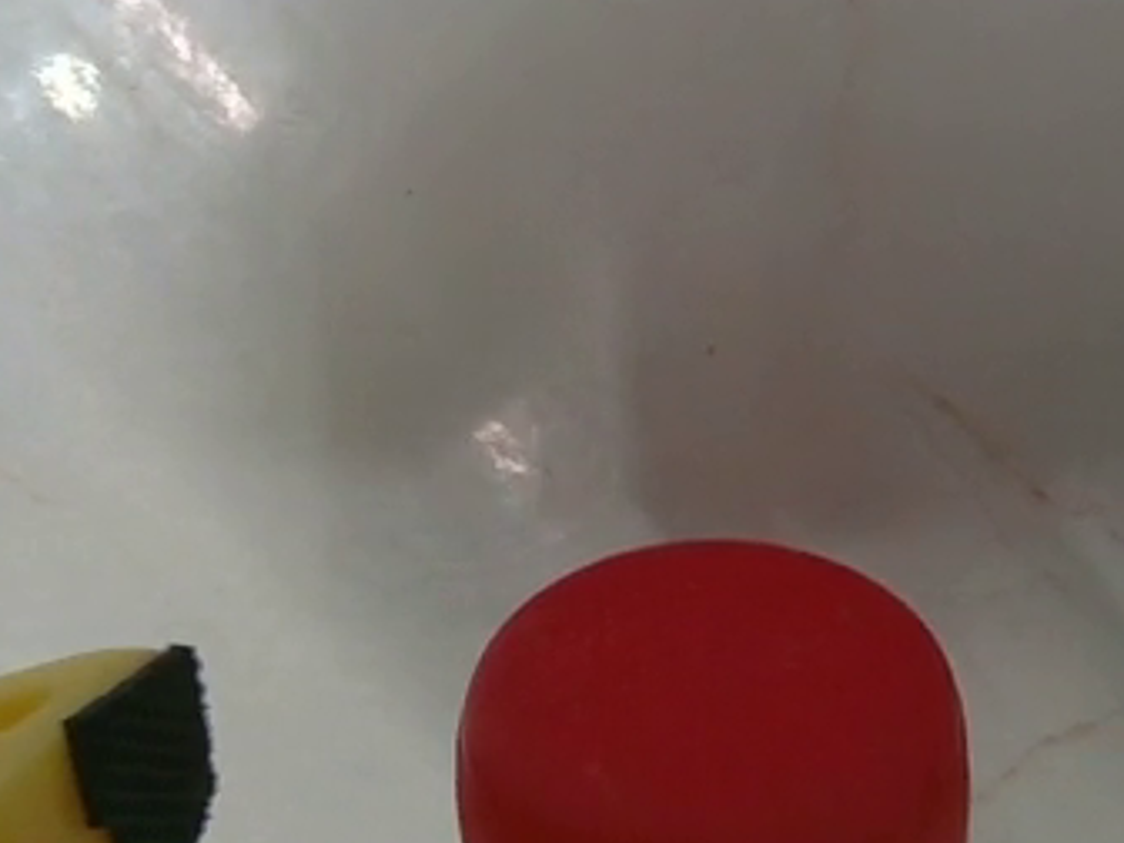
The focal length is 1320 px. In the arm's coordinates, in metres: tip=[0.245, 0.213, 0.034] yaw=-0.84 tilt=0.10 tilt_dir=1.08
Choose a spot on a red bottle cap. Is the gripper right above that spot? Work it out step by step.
Red bottle cap: pixel (717, 781)
Going straight down, the gripper lands at: (718, 714)
Error right in the image ≈ 0.001 m
Error up in the image ≈ 0.002 m
Image right, in the arm's axes = (cos(yaw), sin(yaw)) = (cos(-0.84), sin(-0.84)) = (0.667, -0.745)
Image up, in the arm's axes = (-sin(yaw), cos(yaw)) = (0.745, 0.667)
Move = error right * image right + error up * image up = 0.001 * (0.667, -0.745) + 0.002 * (0.745, 0.667) = (0.002, 0.001) m
Target = tip + move = (0.245, 0.213) + (0.002, 0.001) = (0.247, 0.214) m
Distance to move = sqrt(0.002^2 + 0.001^2) = 0.002 m
Lined up (within 0.02 m)? 0.002 < 0.02, so yes
